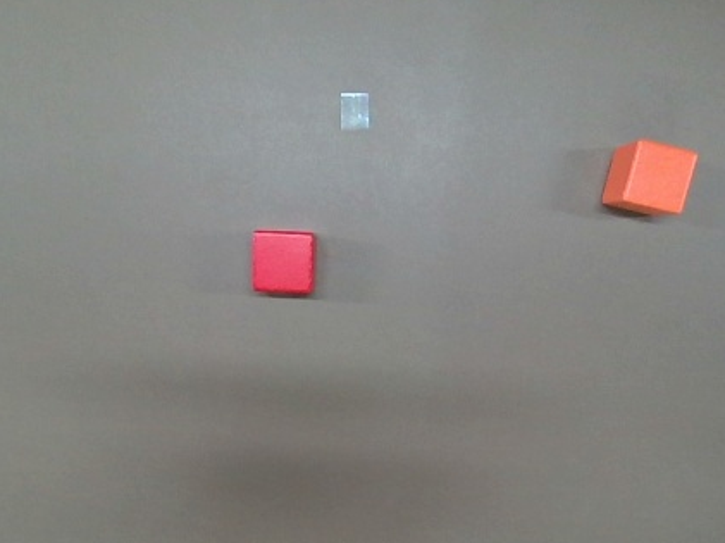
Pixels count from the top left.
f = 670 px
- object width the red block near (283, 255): 5.0 centimeters
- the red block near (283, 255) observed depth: 53.8 centimeters
